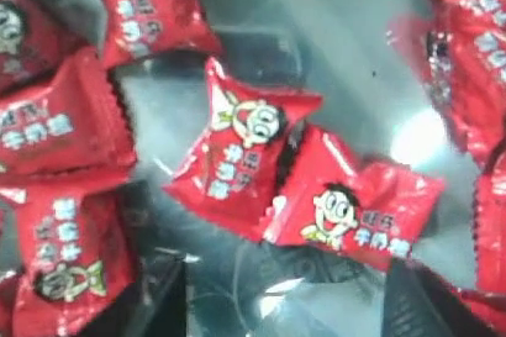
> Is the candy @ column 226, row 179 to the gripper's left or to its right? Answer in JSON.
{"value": "left"}
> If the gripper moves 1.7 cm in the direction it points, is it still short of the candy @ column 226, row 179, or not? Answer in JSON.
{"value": true}
